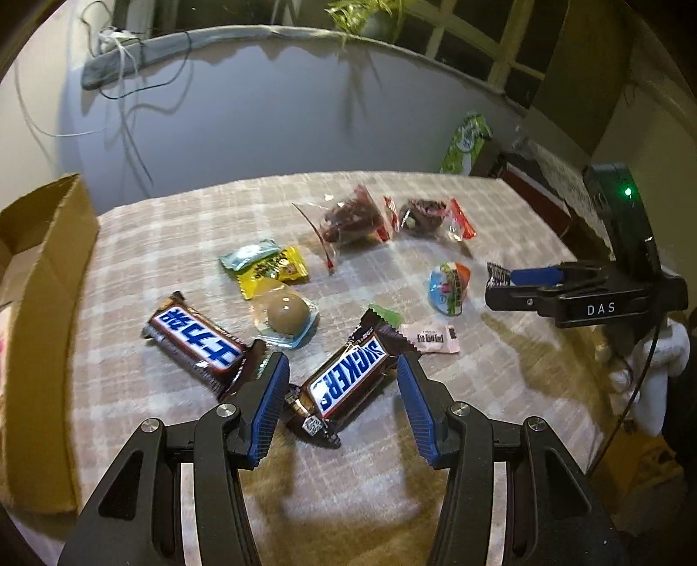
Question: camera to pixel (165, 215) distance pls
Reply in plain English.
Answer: The distance from the camera to pixel (165, 215) is 20.1 cm.

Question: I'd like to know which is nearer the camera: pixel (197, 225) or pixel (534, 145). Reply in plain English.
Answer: Checking pixel (197, 225) against pixel (534, 145), the one with less depth is pixel (197, 225).

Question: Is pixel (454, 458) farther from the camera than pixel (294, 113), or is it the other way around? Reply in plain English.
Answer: Looking at pixel (454, 458) and pixel (294, 113), the one further back is pixel (294, 113).

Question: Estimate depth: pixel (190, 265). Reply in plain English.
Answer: From the viewpoint of this photo, pixel (190, 265) is 17.5 cm away.

